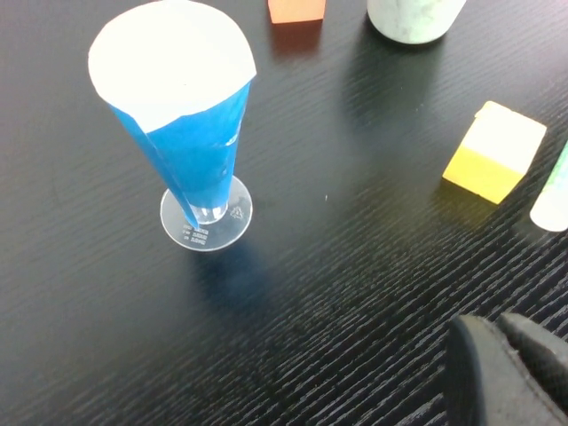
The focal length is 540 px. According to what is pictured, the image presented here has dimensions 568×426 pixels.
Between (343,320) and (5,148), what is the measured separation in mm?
225

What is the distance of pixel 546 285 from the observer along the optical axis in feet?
0.98

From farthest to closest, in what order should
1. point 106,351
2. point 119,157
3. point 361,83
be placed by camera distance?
point 361,83 → point 119,157 → point 106,351

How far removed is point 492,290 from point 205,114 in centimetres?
19.1

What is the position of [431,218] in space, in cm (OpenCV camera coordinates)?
(8.5, 0.0, 31.5)

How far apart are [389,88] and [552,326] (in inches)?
6.96

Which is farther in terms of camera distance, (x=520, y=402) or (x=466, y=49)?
(x=466, y=49)

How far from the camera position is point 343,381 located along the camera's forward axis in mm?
270

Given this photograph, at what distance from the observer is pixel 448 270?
30.0 centimetres

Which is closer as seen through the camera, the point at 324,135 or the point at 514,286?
the point at 514,286

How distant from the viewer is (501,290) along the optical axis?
0.970ft

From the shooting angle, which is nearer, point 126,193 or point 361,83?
point 126,193

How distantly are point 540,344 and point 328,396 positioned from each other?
0.18m

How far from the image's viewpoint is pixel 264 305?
28.7 centimetres

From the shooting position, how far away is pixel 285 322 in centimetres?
28.3

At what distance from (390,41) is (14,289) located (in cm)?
28.6

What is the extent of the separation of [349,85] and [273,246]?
5.07 inches

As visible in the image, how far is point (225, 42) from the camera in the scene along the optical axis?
7.85 inches

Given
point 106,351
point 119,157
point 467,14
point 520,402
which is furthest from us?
point 467,14

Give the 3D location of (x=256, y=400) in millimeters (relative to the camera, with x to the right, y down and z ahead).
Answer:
(-14, 89, 265)

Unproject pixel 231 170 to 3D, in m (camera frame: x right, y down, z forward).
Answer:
(-0.026, -0.023, 0.259)

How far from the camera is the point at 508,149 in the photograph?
0.981 feet

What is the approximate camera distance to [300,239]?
0.31 metres
